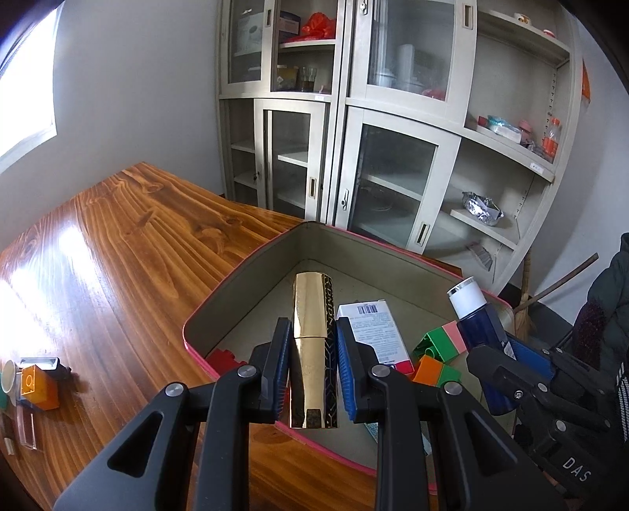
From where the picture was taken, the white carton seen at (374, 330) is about 7.5 in away.
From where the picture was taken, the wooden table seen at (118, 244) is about 11.6 in away.
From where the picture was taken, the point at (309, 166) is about 41.4 in away.
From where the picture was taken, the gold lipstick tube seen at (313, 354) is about 3.9 in away.
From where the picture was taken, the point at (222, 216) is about 14.2 in away.
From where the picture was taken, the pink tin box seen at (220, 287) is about 6.9 in away.
